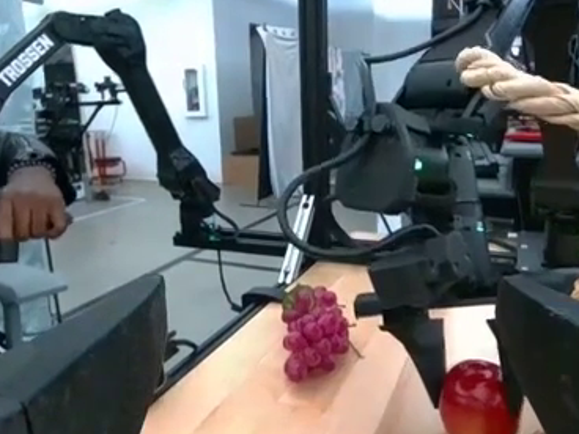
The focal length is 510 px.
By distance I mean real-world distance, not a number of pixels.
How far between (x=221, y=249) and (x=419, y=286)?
616mm

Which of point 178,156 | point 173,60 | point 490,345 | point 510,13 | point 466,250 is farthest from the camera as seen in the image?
point 173,60

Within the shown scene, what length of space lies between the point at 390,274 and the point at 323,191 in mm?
460

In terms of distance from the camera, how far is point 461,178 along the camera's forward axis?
0.387 meters

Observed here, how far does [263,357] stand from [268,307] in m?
0.129

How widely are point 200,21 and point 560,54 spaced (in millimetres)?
5342

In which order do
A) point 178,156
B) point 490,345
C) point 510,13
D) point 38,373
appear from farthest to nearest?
point 178,156 > point 490,345 > point 510,13 > point 38,373

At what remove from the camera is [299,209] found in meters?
0.813

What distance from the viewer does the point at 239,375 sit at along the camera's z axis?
0.497 m

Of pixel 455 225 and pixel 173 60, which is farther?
pixel 173 60

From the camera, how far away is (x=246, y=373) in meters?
0.497

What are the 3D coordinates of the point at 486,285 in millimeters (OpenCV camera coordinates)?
(146, 51, 377)

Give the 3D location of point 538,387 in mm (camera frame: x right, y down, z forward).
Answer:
(46, 31, 94)

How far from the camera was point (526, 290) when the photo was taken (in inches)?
3.87

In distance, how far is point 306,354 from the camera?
0.474 metres

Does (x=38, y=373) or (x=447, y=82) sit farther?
(x=447, y=82)

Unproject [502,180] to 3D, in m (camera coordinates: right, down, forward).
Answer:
(0.459, -0.080, 1.094)

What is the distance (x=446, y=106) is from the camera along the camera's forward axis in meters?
0.385

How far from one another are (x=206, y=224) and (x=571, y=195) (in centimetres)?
59.7

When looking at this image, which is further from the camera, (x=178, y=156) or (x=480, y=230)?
(x=178, y=156)

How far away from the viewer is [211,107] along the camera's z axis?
220.37 inches

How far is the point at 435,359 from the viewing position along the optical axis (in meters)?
0.404

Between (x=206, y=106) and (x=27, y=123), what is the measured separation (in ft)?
10.817
